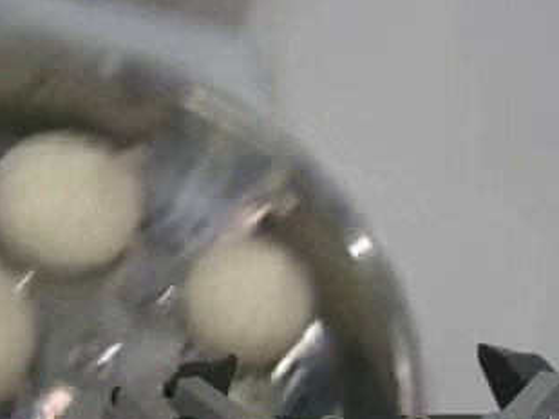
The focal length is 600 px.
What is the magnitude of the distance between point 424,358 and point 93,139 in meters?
0.377

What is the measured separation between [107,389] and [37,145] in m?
0.131

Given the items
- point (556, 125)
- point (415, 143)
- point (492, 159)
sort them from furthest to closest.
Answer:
point (415, 143)
point (492, 159)
point (556, 125)

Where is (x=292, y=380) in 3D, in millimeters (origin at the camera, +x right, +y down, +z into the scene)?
(8, 98, 340)

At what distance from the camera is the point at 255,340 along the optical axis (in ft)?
1.041

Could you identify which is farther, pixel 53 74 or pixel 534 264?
pixel 534 264

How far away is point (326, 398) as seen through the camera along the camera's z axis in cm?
34.0

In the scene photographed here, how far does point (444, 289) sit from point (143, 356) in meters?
0.341

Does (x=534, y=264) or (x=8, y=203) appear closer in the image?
(x=8, y=203)

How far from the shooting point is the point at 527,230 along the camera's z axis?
0.496 m

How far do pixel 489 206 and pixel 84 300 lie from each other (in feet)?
1.191

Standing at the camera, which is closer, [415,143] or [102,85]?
[102,85]

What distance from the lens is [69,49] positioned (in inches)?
12.80

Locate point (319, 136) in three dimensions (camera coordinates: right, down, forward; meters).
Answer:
(0.050, -0.089, 0.732)

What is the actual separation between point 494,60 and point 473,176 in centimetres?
10.8

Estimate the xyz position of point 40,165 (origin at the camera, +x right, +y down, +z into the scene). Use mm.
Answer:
(-119, -22, 311)

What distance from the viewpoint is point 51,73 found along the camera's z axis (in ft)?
1.082

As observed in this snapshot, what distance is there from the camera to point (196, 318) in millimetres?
326

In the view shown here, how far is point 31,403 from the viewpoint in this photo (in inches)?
10.72

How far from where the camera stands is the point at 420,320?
1.922 ft

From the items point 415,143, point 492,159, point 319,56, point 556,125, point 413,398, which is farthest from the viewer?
point 319,56

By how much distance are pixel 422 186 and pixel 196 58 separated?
0.367m

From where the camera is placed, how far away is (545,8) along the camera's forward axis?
1.627 feet
